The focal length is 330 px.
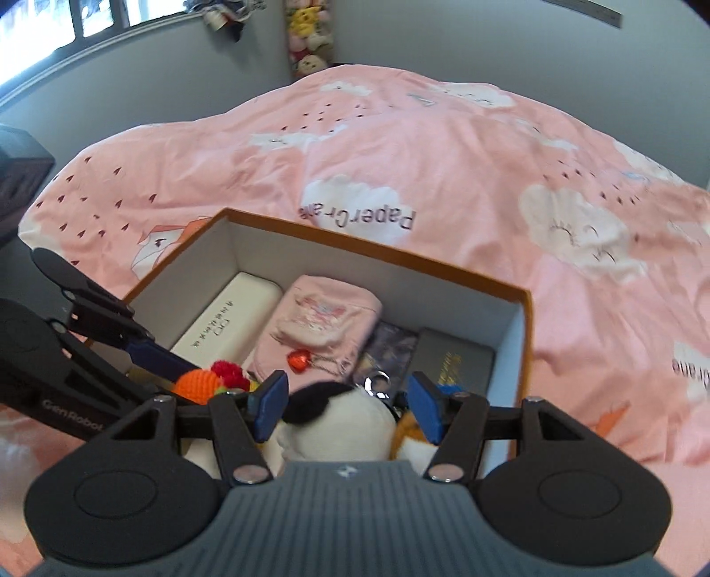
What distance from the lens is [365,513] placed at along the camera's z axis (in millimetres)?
43

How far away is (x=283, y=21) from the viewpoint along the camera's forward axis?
1454 millimetres

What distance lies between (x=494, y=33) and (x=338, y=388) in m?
1.843

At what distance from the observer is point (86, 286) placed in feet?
0.520

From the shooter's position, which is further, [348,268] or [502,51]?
[502,51]

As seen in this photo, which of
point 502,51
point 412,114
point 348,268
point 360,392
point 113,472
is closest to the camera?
point 113,472

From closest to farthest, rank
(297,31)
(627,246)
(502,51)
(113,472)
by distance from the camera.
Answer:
(113,472), (627,246), (502,51), (297,31)

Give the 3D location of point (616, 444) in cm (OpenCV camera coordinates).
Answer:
(24.5, 13.4, 20.8)

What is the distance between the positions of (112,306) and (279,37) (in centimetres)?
207.3

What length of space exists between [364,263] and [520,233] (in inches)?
9.17

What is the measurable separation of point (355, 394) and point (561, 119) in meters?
0.921

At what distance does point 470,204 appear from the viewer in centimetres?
36.2

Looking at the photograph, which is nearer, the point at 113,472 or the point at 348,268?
the point at 113,472

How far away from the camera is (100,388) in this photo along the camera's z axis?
0.101m

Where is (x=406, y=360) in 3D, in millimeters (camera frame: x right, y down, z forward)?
(52, 57, 300)

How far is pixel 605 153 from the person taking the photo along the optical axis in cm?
58.0

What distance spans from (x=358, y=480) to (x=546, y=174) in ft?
1.699

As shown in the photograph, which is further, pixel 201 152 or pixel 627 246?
pixel 201 152

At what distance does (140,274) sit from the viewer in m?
0.365

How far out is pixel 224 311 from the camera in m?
0.326

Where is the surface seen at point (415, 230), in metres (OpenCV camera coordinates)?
(0.073, -0.075, 0.359)

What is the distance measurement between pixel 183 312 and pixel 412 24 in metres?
1.891

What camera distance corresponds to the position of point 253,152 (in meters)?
0.517
